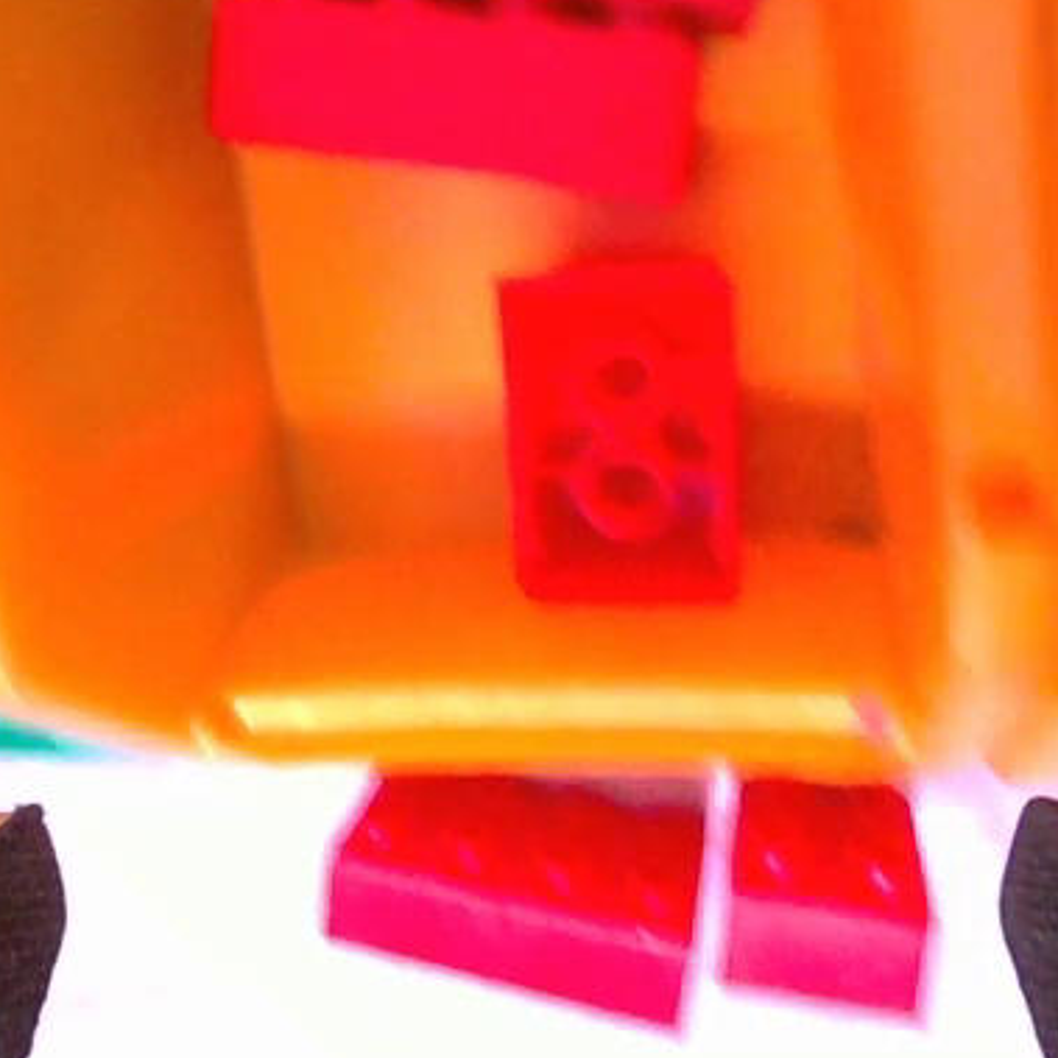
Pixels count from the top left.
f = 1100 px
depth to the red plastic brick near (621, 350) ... 155 millimetres
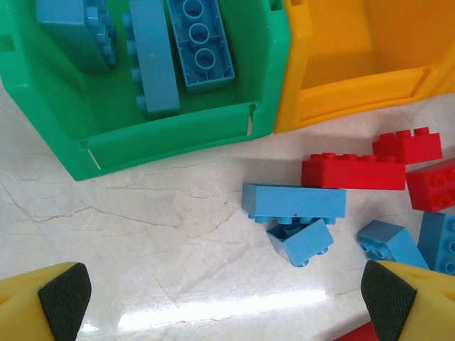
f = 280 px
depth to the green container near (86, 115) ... 171 millimetres
